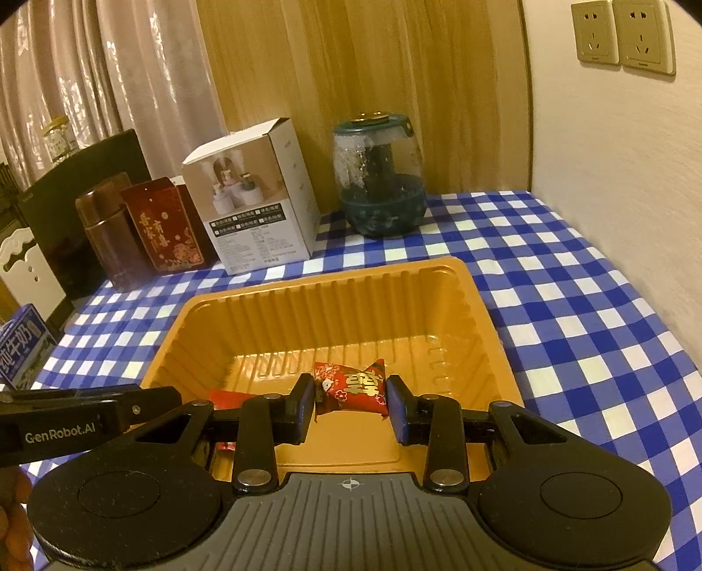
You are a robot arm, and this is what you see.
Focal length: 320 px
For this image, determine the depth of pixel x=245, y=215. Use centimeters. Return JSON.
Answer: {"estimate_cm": 40.6}
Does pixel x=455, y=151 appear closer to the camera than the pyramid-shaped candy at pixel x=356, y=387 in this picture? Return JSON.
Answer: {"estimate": false}
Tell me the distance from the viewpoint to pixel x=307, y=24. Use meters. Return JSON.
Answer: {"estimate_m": 0.350}
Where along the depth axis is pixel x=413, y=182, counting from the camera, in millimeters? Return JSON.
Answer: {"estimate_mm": 404}
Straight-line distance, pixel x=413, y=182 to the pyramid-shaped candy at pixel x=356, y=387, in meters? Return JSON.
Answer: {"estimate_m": 0.343}
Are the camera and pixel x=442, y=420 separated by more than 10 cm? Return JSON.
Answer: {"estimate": false}
